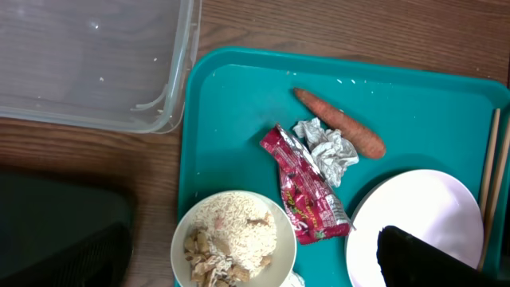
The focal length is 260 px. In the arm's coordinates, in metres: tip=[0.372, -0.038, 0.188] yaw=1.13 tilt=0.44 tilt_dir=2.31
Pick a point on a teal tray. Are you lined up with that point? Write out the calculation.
Teal tray: pixel (425, 108)
Where the gripper would land: (224, 166)
Error right in the picture ≈ 0.253 m
Error up in the picture ≈ 0.068 m
Picture right, in the arm's axes = (cos(yaw), sin(yaw)) = (cos(1.13), sin(1.13)) = (0.427, 0.904)
Picture up, in the arm's axes = (-sin(yaw), cos(yaw)) = (-0.904, 0.427)
Move = error right · picture right + error up · picture up = 0.253 · (0.427, 0.904) + 0.068 · (-0.904, 0.427) = (0.047, 0.258) m
Target = tip + move = (0.372, -0.038) + (0.047, 0.258) = (0.419, 0.220) m
Distance to move = √(0.047² + 0.258²) = 0.262 m
Lined up (within 0.02 m)? 0.262 ≥ 0.02, so no
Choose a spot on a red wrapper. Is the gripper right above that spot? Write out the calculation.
Red wrapper: pixel (314, 207)
Where the gripper would land: (224, 166)
Error right in the picture ≈ 0.093 m
Error up in the picture ≈ -0.041 m
Picture right, in the arm's axes = (cos(yaw), sin(yaw)) = (cos(1.13), sin(1.13)) = (0.427, 0.904)
Picture up, in the arm's axes = (-sin(yaw), cos(yaw)) = (-0.904, 0.427)
Move = error right · picture right + error up · picture up = 0.093 · (0.427, 0.904) + (-0.041) · (-0.904, 0.427) = (0.077, 0.067) m
Target = tip + move = (0.372, -0.038) + (0.077, 0.067) = (0.449, 0.029) m
Distance to move = √(0.077² + 0.067²) = 0.102 m
Lined up (within 0.02 m)? 0.102 ≥ 0.02, so no
